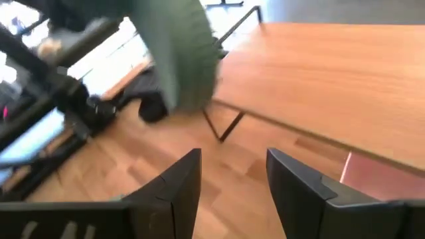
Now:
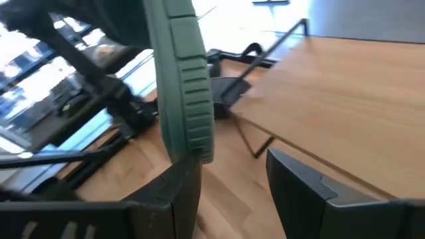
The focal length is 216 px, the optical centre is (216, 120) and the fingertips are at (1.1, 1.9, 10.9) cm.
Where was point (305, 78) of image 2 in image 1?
[262, 57]
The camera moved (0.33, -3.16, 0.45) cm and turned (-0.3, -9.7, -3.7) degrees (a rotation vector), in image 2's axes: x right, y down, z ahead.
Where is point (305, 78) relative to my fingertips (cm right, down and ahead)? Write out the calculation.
In image 1: (262, 57)
Lens distortion: small
Corrected for the turn = (262, 57) rotated by (0.3, 9.7, 3.7) degrees = (306, 57)
Parallax in y = 57 − 78 = -21 px
Pixels from centre = 57 − 120 = -63 px
Depth = (focal length × move down − pixels from centre × move ahead) / parallax = (216 × (-3.16) − (-63) × 0.45) / (-21) = (-682.56 − (-28.35)) / (-21) = -654.21 / (-21) = 31.2 cm
Right of the camera ≈ 13.0 cm
Down from the camera ≈ -6.2 cm
Offset = (right, down, depth) − fingertips = (13.0, -6.2, 31.2) − (1.1, 1.9, 10.9) = (11.9, -8.1, 20.3) cm
Is that point where the fingertips would close? no
